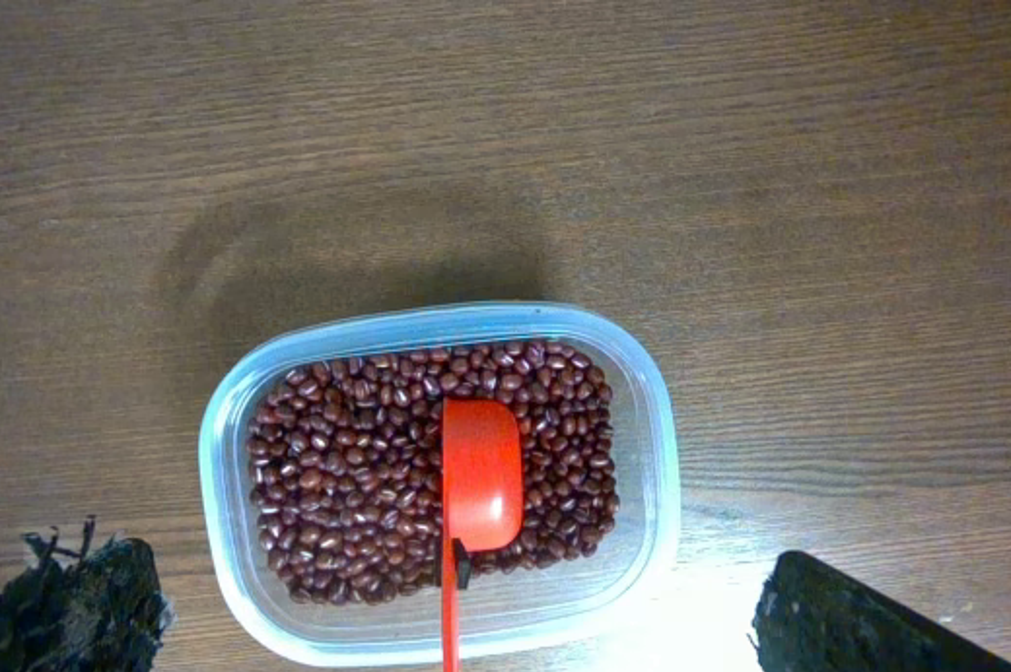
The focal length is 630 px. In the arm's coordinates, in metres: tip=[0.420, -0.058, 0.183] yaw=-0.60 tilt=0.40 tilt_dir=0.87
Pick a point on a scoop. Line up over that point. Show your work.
Scoop: at (481, 426)
Where the gripper would land: (456, 438)
Error right in the picture ≈ 0.009 m
Error up in the picture ≈ 0.003 m
Picture right, in the arm's axes = (cos(yaw), sin(yaw)) = (cos(-0.60), sin(-0.60)) = (0.825, -0.565)
Picture up, in the arm's axes = (-sin(yaw), cos(yaw)) = (0.565, 0.825)
Move = error right * picture right + error up * picture up = 0.009 * (0.825, -0.565) + 0.003 * (0.565, 0.825) = (0.009, -0.003) m
New position = tip + move = (0.420, -0.058) + (0.009, -0.003) = (0.429, -0.061) m
Length of the move = sqrt(0.009^2 + (-0.003)^2) = 0.009 m
Lined up before the move (within 0.02 m)? 0.009 < 0.02, so yes
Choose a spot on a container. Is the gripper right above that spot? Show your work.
Container: at (527, 608)
Where the gripper would land: (456, 438)
Error right in the picture ≈ 0.026 m
Error up in the picture ≈ -0.063 m
Picture right, in the arm's axes = (cos(yaw), sin(yaw)) = (cos(-0.60), sin(-0.60)) = (0.825, -0.565)
Picture up, in the arm's axes = (-sin(yaw), cos(yaw)) = (0.565, 0.825)
Move = error right * picture right + error up * picture up = 0.026 * (0.825, -0.565) + (-0.063) * (0.565, 0.825) = (-0.014, -0.067) m
New position = tip + move = (0.420, -0.058) + (-0.014, -0.067) = (0.406, -0.125) m
Length of the move = sqrt((-0.014)^2 + (-0.067)^2) = 0.068 m
Lined up (within 0.02 m)? 0.068 >= 0.02, so no
